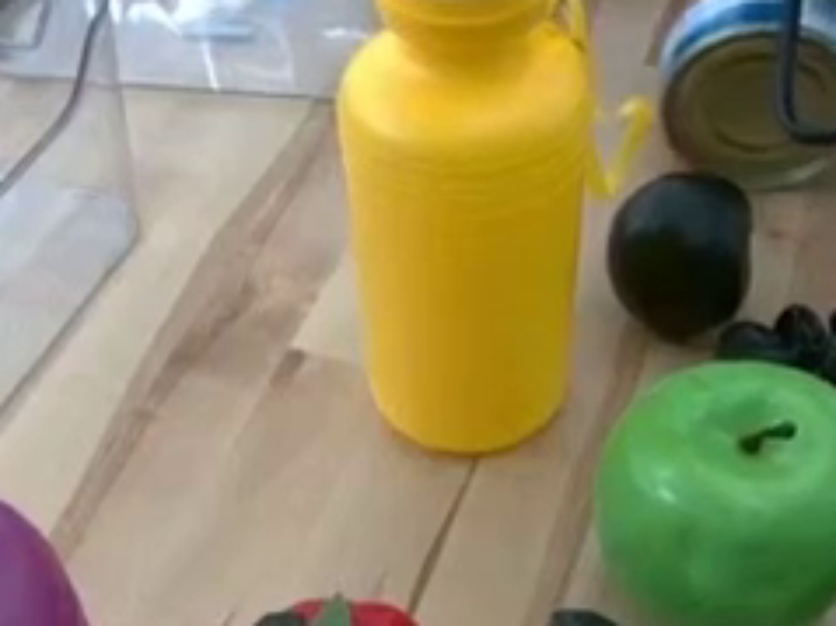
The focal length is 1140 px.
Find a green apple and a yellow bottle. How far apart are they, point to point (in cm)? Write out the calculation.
Green apple: pixel (746, 466), depth ≈ 30.2 cm
Yellow bottle: pixel (466, 96), depth ≈ 30.2 cm
Gap across the image ≈ 12.4 cm
Depth gap = 30.2 − 30.2 = 0.0 cm
Total distance = √(gap across the image² + depth gap²) = √(12.4² + 0.0²) = 12.4 cm
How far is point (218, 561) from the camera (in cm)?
38.4
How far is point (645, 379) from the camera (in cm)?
41.8
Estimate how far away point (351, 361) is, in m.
0.438
